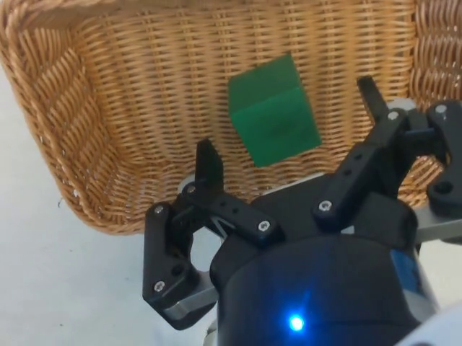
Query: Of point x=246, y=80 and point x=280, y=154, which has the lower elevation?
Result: Point x=246, y=80
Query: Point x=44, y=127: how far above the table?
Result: Around 6.4 centimetres
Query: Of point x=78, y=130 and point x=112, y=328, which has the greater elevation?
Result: Point x=78, y=130
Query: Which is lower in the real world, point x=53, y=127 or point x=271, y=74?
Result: Point x=271, y=74
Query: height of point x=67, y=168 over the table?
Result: Around 6.2 centimetres
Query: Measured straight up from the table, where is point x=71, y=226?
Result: Around 0.0 centimetres
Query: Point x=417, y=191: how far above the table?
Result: Around 6.4 centimetres
